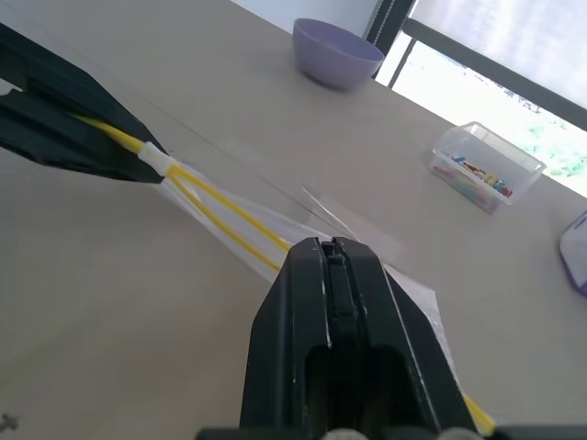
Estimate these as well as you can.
Give the depth of the purple bowl relative to the camera. [m] -> about 0.447 m
Order the surface at (504,186) and the surface at (373,50) by distance to the camera: which is closest? -> the surface at (504,186)
